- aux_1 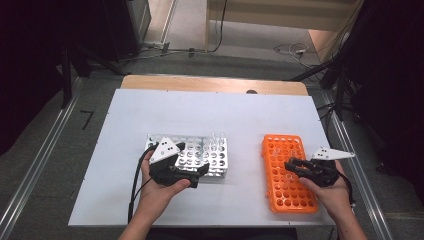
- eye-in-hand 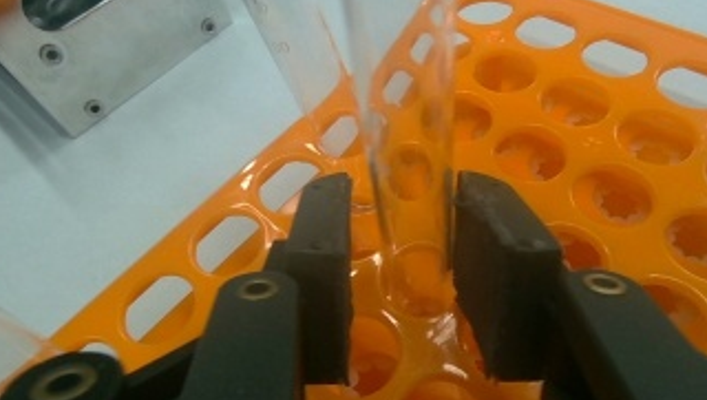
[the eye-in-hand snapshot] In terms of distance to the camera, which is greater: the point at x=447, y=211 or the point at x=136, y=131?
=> the point at x=136, y=131
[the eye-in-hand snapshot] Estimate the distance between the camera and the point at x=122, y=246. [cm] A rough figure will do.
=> 19cm
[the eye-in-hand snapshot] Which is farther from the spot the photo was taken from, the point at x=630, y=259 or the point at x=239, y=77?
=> the point at x=239, y=77
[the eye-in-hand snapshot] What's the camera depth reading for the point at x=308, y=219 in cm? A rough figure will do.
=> 8cm
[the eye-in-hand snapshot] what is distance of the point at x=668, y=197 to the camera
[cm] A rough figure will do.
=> 11cm
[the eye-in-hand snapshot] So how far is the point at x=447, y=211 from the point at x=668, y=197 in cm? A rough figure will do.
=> 6cm
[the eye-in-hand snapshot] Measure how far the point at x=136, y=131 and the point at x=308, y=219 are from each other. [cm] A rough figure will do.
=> 17cm
